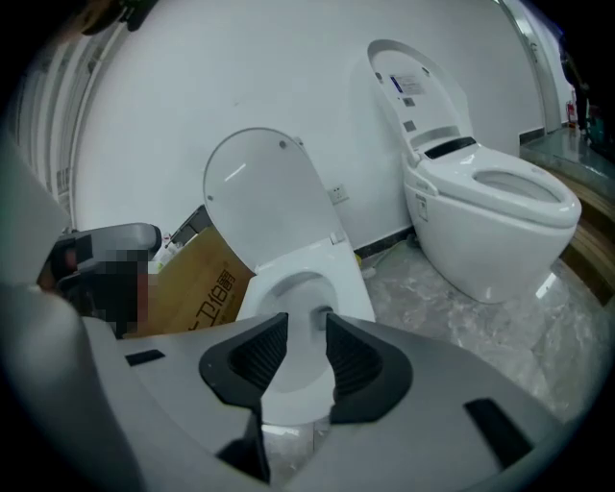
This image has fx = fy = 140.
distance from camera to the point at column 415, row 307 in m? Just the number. 0.496
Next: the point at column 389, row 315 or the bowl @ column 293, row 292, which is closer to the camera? bowl @ column 293, row 292
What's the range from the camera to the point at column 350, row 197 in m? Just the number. 0.685
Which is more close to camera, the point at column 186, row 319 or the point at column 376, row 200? point at column 186, row 319
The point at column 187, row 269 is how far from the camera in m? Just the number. 0.433
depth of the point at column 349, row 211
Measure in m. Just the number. 0.725
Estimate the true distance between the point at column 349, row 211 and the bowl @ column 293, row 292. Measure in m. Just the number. 0.501
